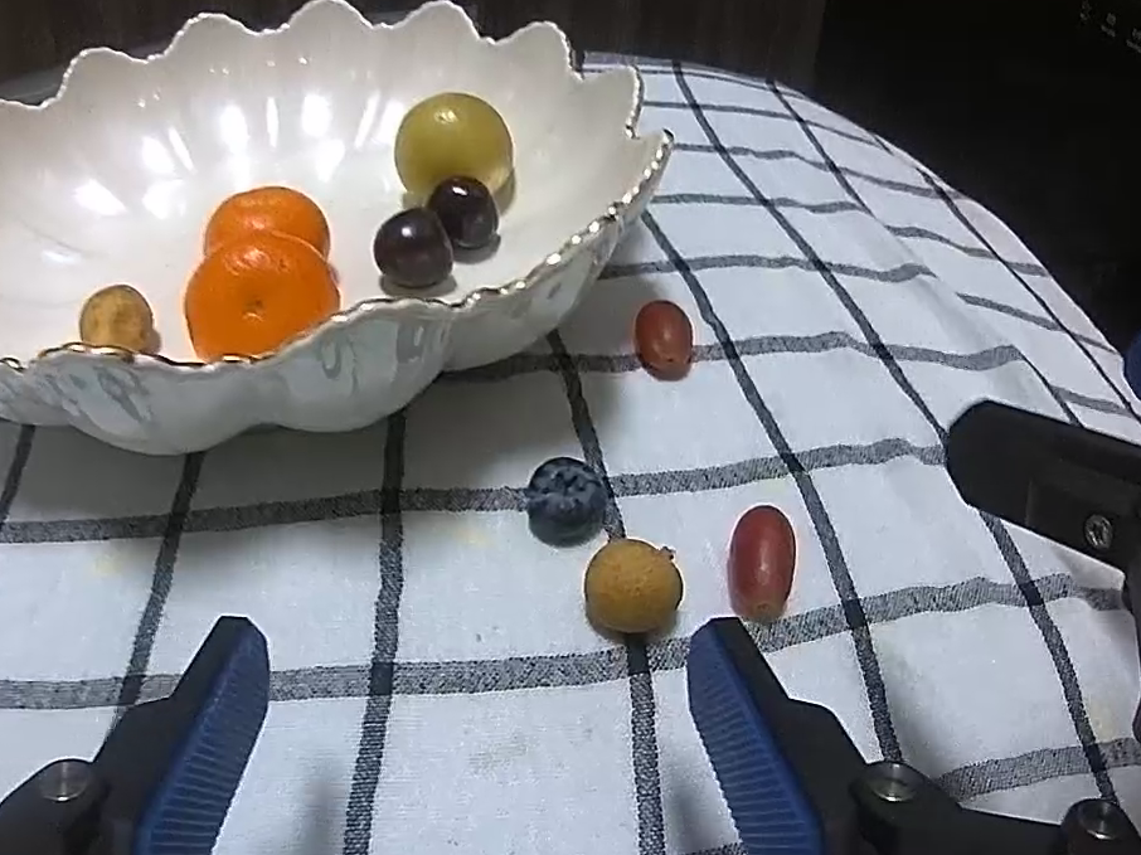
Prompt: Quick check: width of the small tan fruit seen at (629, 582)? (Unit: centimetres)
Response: Close to 2.3 centimetres.

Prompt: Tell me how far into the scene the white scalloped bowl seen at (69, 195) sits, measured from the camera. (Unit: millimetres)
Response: The depth is 298 millimetres.

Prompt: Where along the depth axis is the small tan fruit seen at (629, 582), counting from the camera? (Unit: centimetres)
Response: It's 17.1 centimetres away.

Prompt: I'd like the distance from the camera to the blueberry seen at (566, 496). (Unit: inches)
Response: Somewhere near 7.7 inches.

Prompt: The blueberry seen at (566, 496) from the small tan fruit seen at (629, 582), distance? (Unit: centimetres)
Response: 3.3 centimetres or so.

